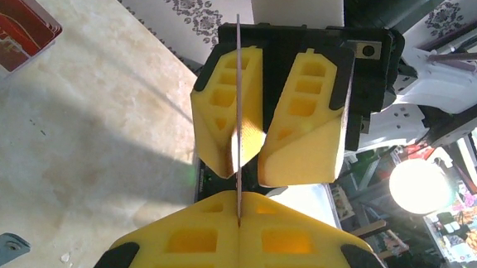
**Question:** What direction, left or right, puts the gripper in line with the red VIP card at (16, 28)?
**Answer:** left

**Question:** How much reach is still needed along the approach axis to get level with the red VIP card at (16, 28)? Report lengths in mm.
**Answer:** 208

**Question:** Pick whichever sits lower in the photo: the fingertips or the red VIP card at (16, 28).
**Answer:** the fingertips

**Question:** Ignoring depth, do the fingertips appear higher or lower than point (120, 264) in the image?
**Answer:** higher

